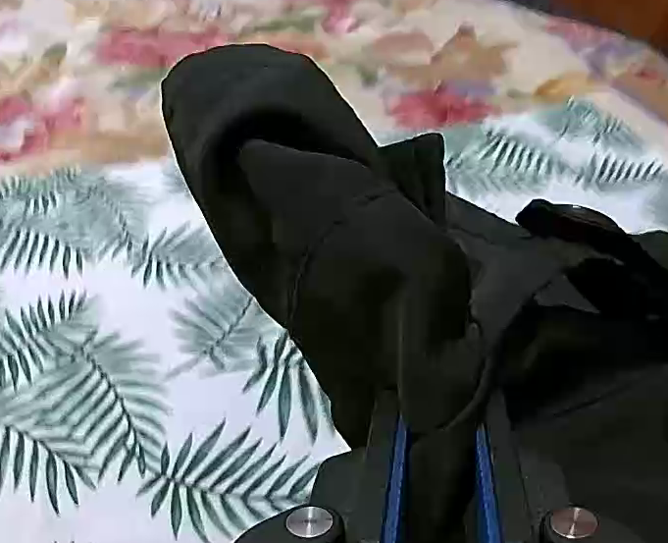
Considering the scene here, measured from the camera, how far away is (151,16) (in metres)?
1.044

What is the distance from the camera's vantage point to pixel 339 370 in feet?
0.419

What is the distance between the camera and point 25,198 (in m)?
0.532

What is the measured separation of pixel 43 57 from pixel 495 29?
745 mm

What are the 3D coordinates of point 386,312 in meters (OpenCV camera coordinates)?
(0.010, 0.008, 0.115)

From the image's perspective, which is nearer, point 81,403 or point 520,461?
point 520,461

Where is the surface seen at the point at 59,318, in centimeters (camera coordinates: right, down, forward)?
(-20.2, 3.5, 41.7)

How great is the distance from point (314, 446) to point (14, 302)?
0.837 feet

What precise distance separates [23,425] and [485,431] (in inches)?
13.02

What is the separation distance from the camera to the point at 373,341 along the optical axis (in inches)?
4.65

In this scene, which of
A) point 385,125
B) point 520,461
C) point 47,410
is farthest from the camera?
point 385,125

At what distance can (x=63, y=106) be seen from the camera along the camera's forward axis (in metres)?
0.707

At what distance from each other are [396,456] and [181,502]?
0.255 m

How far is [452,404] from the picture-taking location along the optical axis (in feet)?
0.343

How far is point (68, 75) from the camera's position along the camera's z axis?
31.50 inches

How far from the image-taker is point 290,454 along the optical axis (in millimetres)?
342

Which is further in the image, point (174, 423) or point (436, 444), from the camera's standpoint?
point (174, 423)
